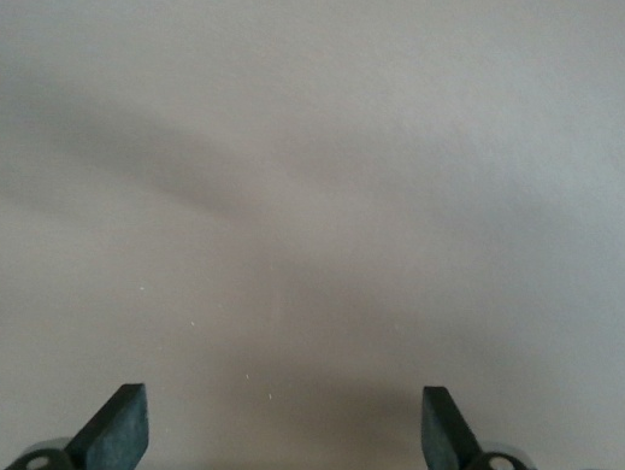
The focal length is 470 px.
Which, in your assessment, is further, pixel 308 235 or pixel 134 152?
pixel 308 235

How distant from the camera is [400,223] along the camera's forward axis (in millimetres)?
311

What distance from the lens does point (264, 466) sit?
380 mm

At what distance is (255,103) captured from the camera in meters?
0.275

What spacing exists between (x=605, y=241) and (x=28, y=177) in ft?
1.263

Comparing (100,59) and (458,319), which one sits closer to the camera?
(100,59)

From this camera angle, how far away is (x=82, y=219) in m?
0.292

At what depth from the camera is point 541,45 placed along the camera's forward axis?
0.277 metres

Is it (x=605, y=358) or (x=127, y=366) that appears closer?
(x=127, y=366)

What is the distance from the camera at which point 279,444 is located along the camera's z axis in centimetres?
37.2

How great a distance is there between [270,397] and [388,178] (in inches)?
7.35

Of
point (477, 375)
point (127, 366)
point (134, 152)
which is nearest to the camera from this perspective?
point (134, 152)

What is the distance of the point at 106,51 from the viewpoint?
25.8cm

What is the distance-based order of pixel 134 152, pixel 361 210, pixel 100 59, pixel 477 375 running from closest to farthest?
1. pixel 100 59
2. pixel 134 152
3. pixel 361 210
4. pixel 477 375

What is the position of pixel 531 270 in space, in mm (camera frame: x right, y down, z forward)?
(157, 25, 333)

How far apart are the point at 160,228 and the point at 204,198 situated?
0.114 feet

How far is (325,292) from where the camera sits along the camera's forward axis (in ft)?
1.066

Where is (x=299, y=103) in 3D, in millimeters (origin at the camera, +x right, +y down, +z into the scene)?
(-8, -78, 277)

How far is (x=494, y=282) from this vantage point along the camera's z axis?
334mm

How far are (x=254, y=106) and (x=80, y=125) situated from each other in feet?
0.336

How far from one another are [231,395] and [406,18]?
0.283 meters

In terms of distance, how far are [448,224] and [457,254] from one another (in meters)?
0.024

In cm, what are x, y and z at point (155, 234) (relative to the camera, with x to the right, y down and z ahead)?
(-10.1, 0.0, 29.9)
